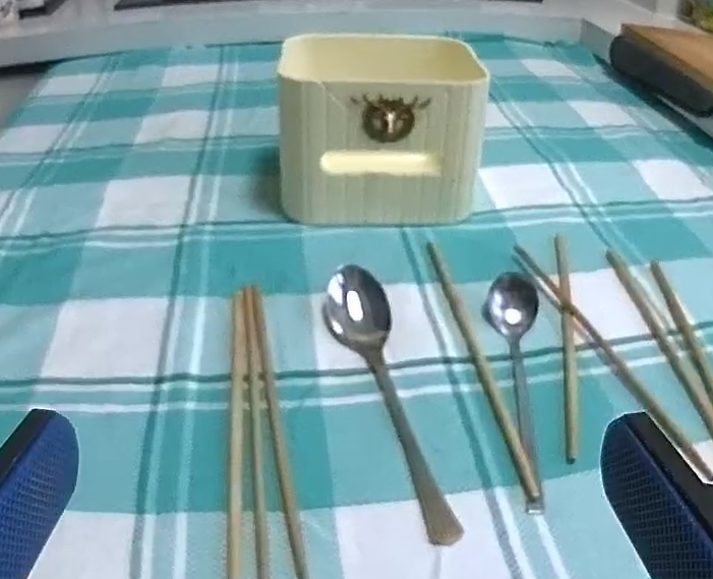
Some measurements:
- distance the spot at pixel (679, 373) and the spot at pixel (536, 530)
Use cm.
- Around 15.9 centimeters
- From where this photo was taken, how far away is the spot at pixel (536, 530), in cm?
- Around 28.2 centimeters
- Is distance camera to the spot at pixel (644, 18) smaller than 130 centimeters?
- Yep
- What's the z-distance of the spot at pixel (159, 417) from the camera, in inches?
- Around 13.2 inches
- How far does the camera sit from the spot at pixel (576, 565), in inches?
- Around 10.4 inches
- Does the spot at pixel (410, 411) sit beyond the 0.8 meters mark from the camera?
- Nope
